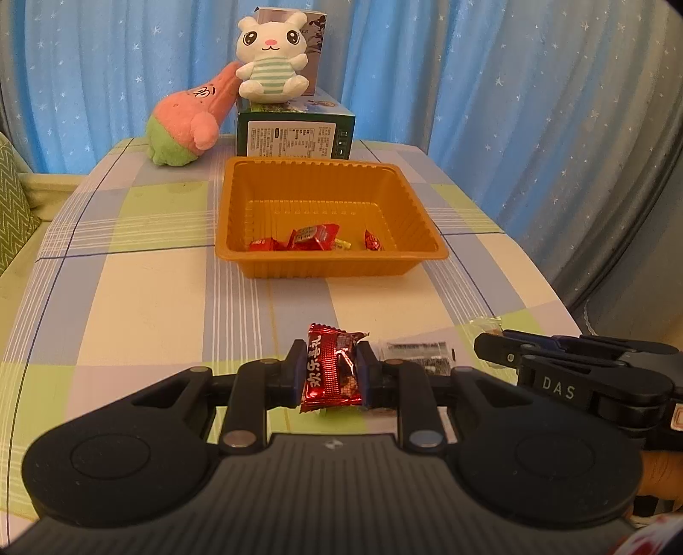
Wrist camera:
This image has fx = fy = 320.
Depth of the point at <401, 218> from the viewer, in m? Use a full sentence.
The point at <401, 218> appears at a camera distance of 0.463 meters.
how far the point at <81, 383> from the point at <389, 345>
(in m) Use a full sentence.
distance from the point at <81, 383> to the point at <389, 345> is roughly 0.325 meters
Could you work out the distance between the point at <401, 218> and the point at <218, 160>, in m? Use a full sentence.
Taking depth into account, the point at <401, 218> and the point at <218, 160> are 0.375 meters apart.
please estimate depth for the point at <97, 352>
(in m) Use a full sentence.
The depth of the point at <97, 352> is 0.259 meters.
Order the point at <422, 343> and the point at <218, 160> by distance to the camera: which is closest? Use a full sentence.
Looking at the point at <422, 343> and the point at <218, 160>, the camera sits closer to the point at <422, 343>.
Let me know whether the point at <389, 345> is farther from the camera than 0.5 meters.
no
